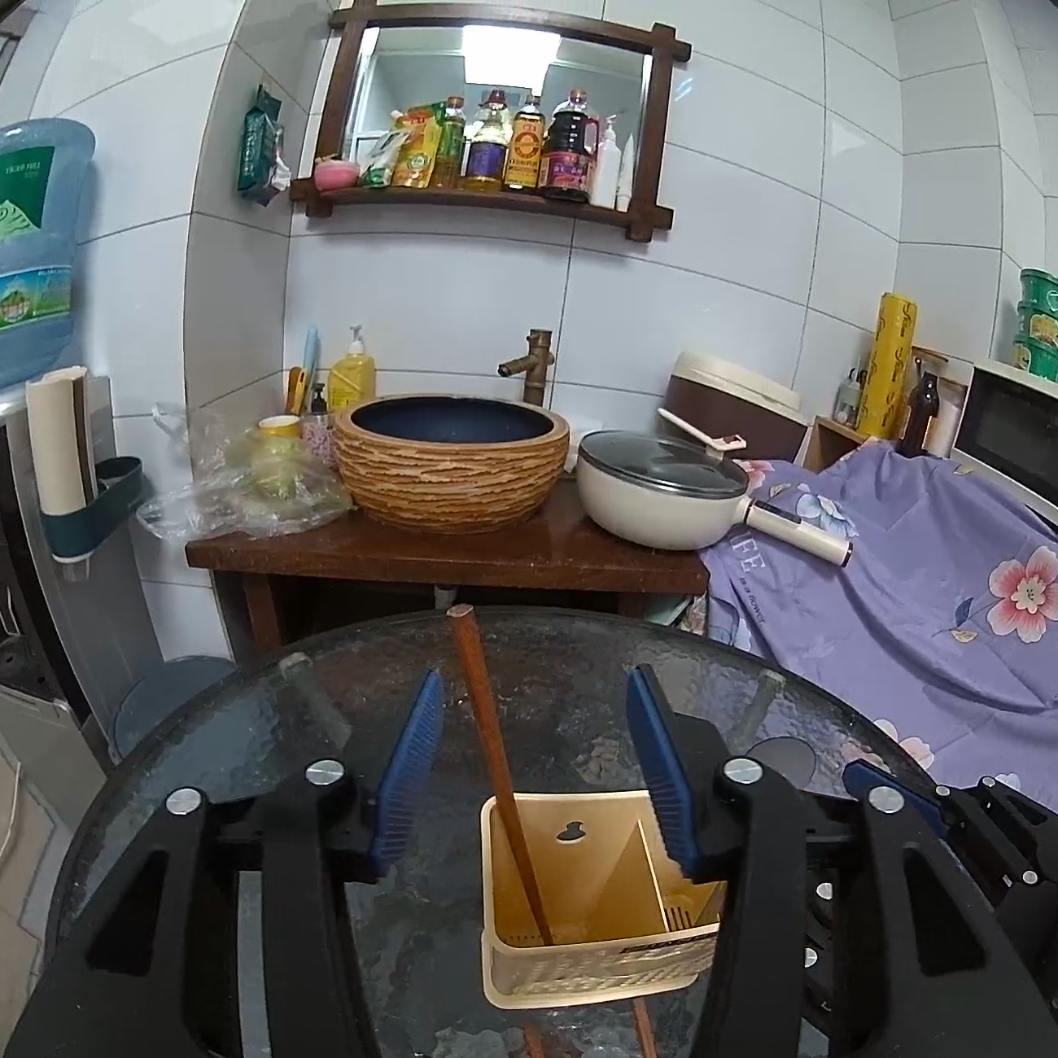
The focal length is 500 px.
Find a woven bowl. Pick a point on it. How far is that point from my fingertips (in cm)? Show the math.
Where the fingertips would meet: at (536, 678), depth ~ 13.1 cm
Woven bowl: at (426, 461), depth ~ 63.4 cm
Ahead = object depth - fingertip depth = 63.4 - 13.1 = 50.3 cm
Right of the fingertips ~ -14.4 cm
Down from the fingertips ~ -14.9 cm
Straight-line distance = sqrt(ahead**2 + right**2 + down**2) = sqrt(50.3**2 + (-14.4)**2 + (-14.9)**2) = 54.4 cm
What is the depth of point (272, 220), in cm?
69.8
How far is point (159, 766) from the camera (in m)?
0.299
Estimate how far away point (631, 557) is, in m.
0.733
